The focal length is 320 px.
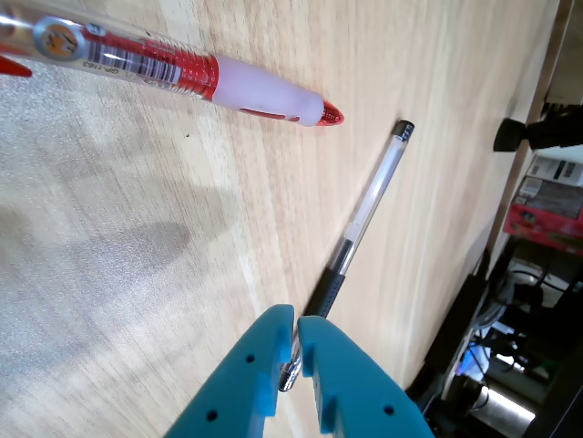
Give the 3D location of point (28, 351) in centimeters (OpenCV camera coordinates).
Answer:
(-7.7, 3.6, 10.3)

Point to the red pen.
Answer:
(183, 72)

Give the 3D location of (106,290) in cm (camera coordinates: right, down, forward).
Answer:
(-5.6, 1.8, 11.2)

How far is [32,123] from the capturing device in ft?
0.27

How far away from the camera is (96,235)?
103 millimetres

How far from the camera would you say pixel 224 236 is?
13.8 cm

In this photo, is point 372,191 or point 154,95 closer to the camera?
point 154,95

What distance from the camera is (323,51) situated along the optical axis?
0.14m

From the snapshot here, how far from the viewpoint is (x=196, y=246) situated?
0.13m

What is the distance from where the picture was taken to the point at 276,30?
0.391ft

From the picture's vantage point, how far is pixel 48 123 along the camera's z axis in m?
0.09

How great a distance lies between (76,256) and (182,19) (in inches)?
3.17

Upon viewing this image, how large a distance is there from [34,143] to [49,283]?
0.04 metres

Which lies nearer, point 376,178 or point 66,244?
point 66,244

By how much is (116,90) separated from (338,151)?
113 mm

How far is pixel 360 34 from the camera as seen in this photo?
14.9 centimetres

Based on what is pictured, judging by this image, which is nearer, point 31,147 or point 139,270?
point 31,147

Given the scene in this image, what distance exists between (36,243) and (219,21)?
90 mm
